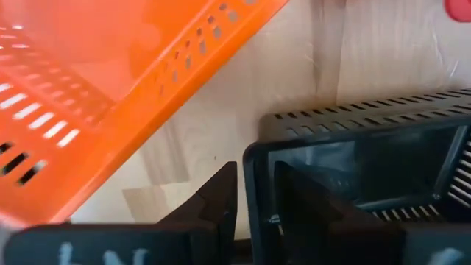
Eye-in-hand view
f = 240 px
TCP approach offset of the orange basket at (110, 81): 2.9 cm
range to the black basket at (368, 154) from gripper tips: 8.3 cm
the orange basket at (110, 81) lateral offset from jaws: 7.5 cm left
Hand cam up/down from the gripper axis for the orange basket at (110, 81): Up
